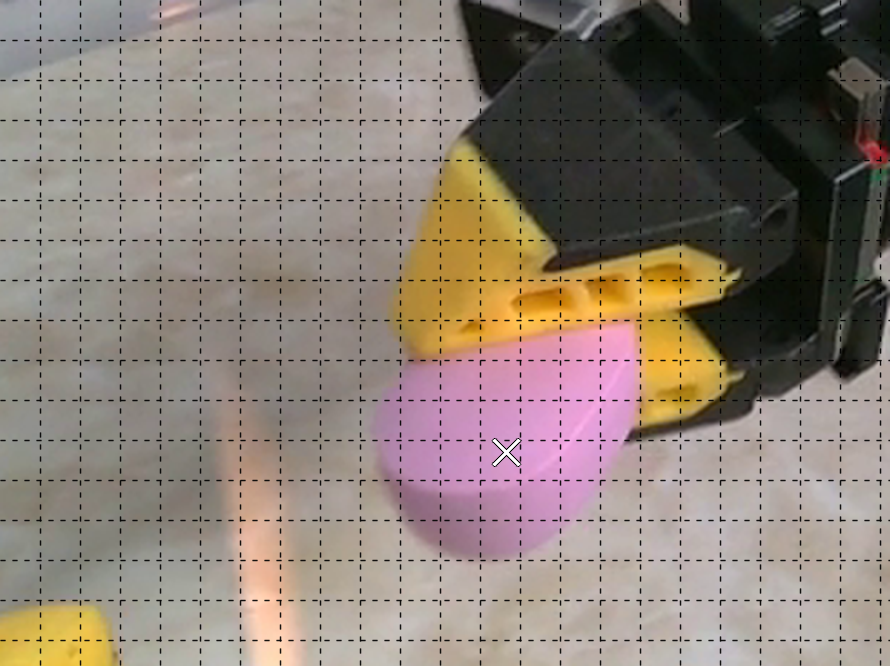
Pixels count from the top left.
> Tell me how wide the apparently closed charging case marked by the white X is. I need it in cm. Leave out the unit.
4.7
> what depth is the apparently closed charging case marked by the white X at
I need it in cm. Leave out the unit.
19.9
